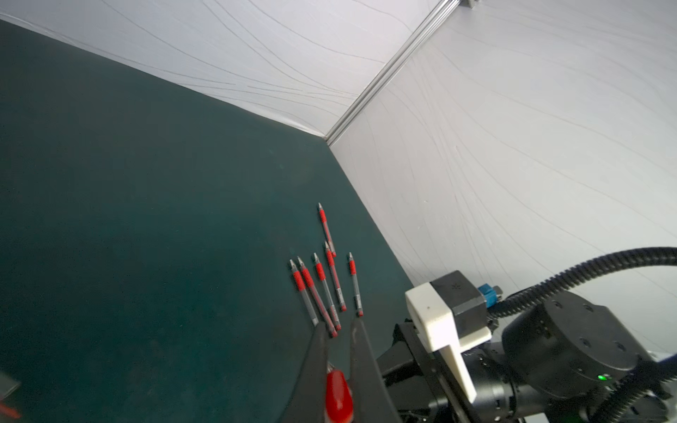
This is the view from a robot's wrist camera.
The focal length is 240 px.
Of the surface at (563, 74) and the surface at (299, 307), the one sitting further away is the surface at (563, 74).
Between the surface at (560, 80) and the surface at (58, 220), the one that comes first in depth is the surface at (58, 220).
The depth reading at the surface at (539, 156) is 56.1 cm.
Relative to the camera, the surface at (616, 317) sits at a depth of 18.7 cm.
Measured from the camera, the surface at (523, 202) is 57.6 cm away.
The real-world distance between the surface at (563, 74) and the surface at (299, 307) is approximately 74.3 cm.
